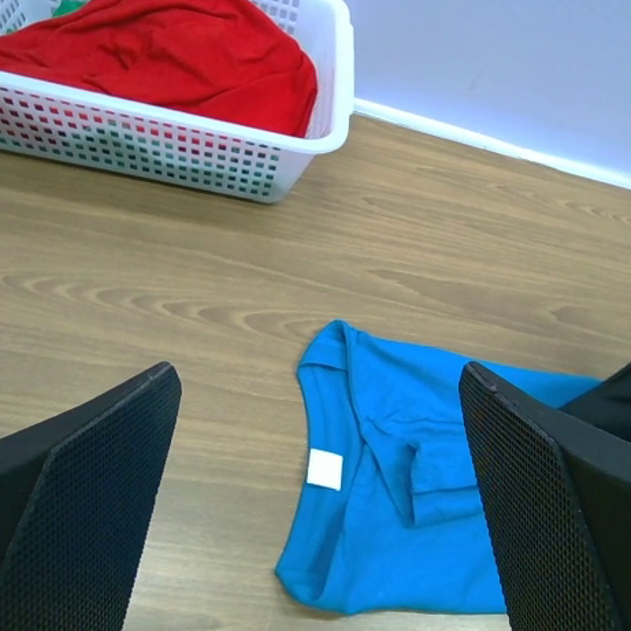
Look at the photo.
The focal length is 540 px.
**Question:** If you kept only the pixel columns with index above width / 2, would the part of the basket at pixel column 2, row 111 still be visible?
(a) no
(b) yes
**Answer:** (a)

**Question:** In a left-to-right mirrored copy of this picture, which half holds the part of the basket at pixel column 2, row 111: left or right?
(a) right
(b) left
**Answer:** (a)

